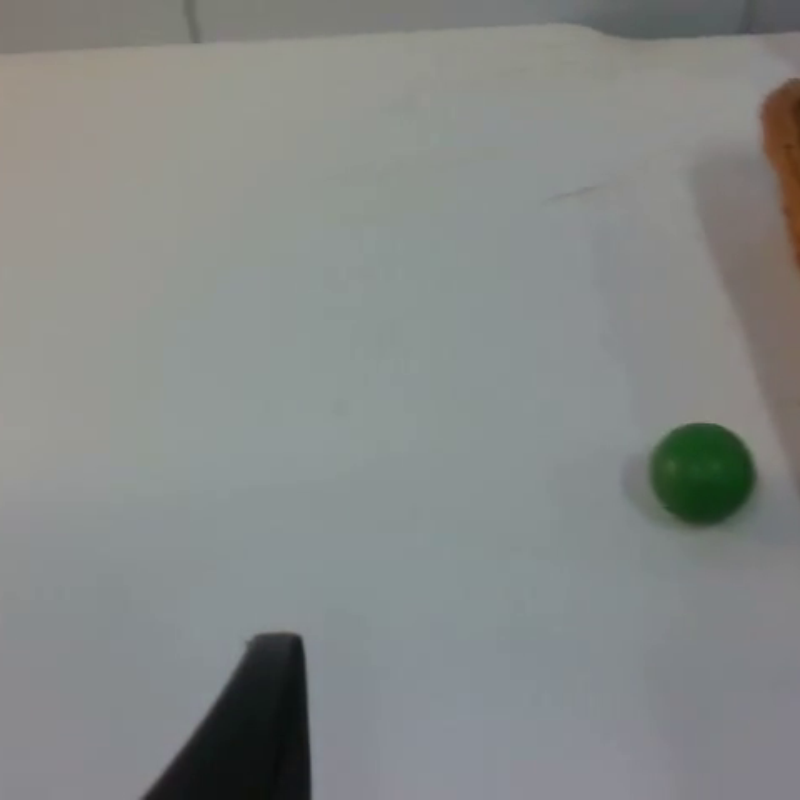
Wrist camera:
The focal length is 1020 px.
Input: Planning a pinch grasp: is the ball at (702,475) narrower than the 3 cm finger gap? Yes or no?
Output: no
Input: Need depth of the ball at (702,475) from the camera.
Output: 44.0 cm
